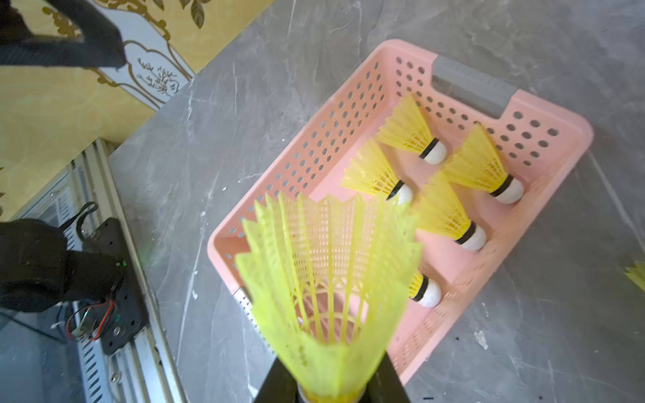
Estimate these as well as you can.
Which is farther from the spot the photo was taken from, the spot at (493,61) or the spot at (600,119)? spot at (493,61)
Which is farther from the spot the photo was taken from, the spot at (252,149) or the spot at (293,169)? spot at (252,149)
Which is farther from the spot the photo was taken from, the spot at (45,59) or the spot at (450,248)? spot at (450,248)
need distance the spot at (600,119) to the spot at (252,149)
In inches, please. Just the number. 17.2
